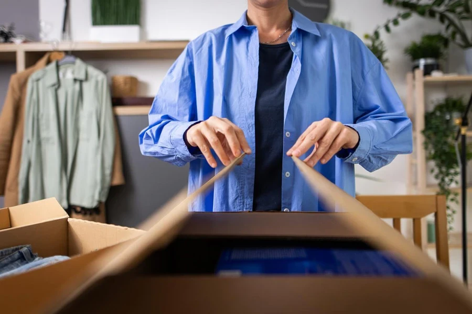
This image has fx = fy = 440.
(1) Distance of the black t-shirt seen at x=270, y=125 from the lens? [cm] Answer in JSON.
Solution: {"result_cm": 106.8}
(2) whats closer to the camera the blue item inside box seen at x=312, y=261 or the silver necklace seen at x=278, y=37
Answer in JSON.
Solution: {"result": "blue item inside box"}
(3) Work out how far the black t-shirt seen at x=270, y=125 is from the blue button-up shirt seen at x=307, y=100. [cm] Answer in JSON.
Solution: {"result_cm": 10.8}
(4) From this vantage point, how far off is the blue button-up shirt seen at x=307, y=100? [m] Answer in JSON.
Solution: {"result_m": 1.053}
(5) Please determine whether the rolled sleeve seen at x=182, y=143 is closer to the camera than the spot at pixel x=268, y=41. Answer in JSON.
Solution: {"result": true}
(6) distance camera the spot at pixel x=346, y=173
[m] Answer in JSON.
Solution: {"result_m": 1.043}
